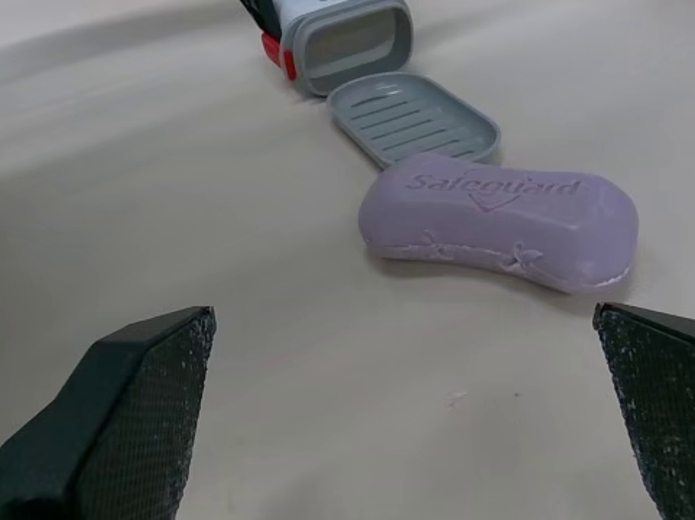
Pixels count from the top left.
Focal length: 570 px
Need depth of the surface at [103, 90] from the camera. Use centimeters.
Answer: 36.7 cm.
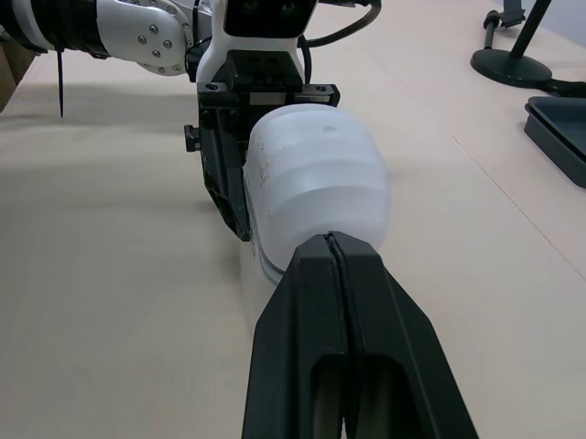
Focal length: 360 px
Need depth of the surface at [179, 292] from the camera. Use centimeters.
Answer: 19.5 cm.
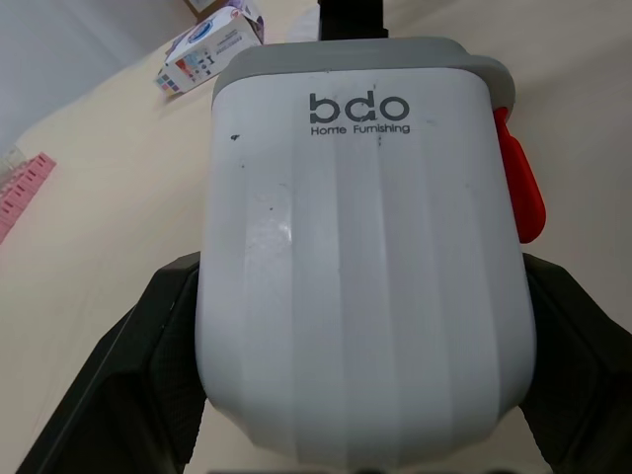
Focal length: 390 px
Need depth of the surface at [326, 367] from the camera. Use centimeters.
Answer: 6.2 cm.
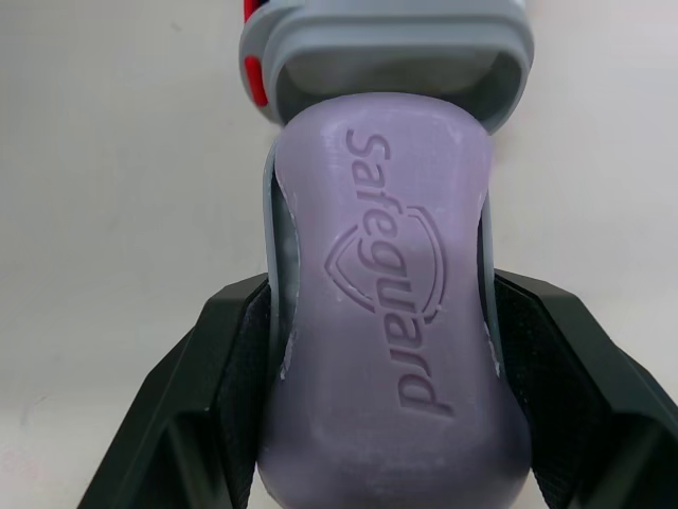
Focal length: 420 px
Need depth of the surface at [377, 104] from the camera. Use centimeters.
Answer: 8.2 cm.
